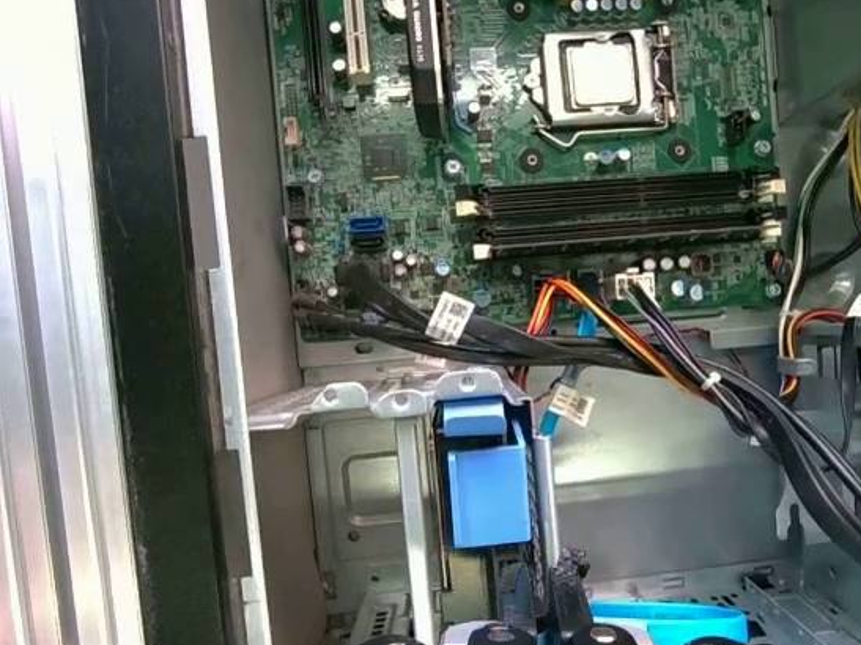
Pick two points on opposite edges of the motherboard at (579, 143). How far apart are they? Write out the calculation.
True span ≈ 24.3 cm
Opposite edges: (282, 143), (772, 143)
Span in the image = 772 - 282 = 490 px
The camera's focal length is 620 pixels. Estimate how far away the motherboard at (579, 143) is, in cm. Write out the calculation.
Depth = focal length · true span / span in the image = 620 · 24.3 / 490 = 30.7 cm
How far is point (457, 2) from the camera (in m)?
0.303
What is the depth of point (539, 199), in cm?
29.9
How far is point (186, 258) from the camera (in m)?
0.144
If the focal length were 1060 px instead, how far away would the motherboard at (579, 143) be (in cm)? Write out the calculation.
Depth = focal length · true span / span in the image = 1060 · 24.3 / 490 = 52.6 cm
